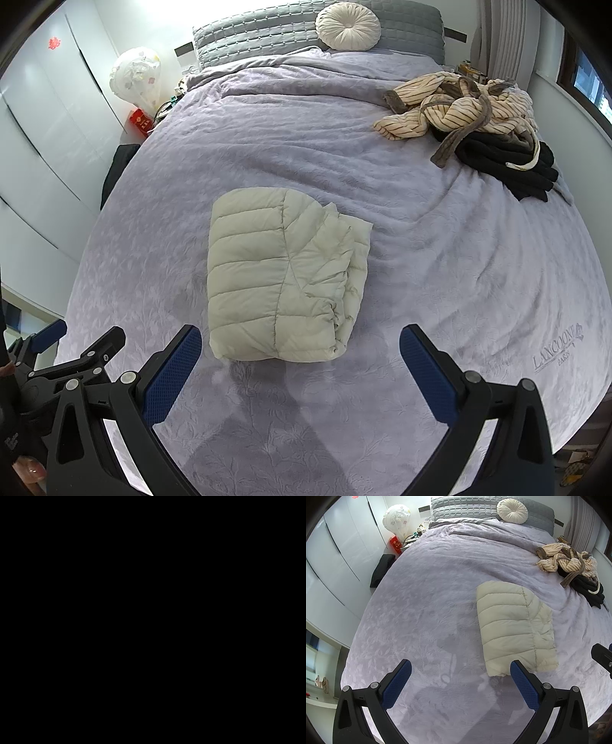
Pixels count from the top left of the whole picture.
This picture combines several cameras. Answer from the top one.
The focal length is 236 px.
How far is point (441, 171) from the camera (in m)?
0.462
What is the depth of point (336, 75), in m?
0.769
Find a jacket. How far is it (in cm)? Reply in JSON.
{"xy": [281, 281], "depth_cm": 30.1}
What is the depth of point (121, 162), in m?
1.164
